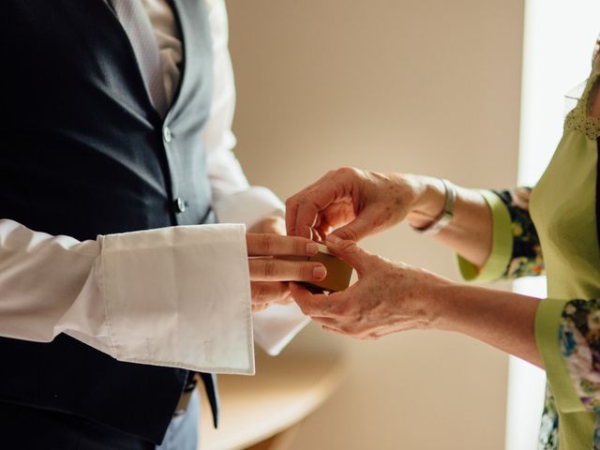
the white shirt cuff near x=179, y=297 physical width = 148 millimeters
